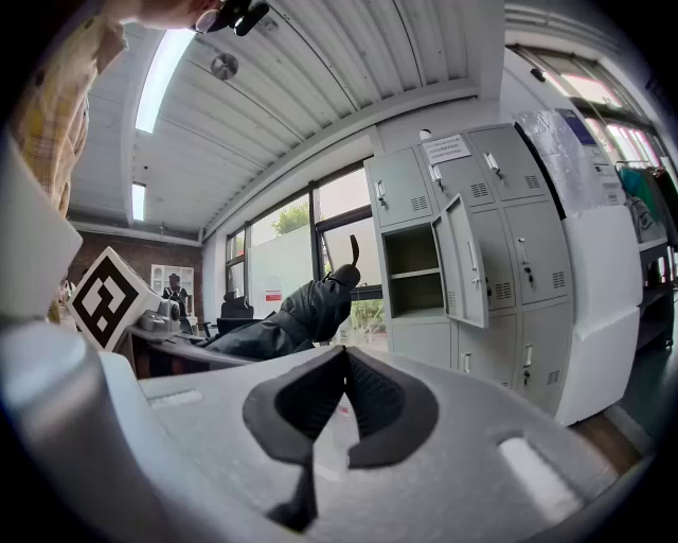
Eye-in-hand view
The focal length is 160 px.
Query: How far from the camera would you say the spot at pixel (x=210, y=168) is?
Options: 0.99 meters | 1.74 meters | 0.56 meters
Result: 1.74 meters
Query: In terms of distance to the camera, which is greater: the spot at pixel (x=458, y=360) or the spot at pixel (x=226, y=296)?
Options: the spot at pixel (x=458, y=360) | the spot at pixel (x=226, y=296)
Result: the spot at pixel (x=226, y=296)
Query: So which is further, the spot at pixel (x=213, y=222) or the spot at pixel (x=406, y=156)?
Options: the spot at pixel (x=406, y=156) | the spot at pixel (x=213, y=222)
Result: the spot at pixel (x=213, y=222)
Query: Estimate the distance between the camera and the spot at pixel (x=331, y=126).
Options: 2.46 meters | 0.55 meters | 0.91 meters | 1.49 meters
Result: 1.49 meters
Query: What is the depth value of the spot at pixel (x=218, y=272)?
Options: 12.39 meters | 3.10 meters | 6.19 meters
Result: 3.10 meters
